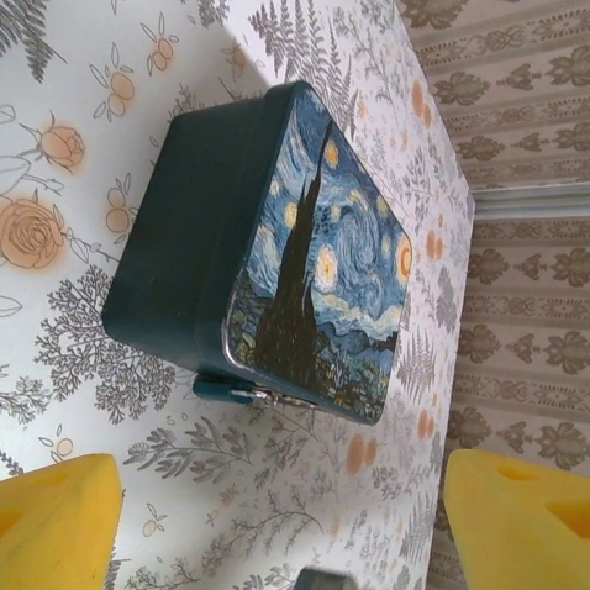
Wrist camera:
gripper-frame in-plane end effector move to the box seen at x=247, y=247:
0.012 m left, then 0.009 m up.
the padlock lateral position vs fingertips:
0.025 m left.
distance from camera to the padlock:
0.254 m.
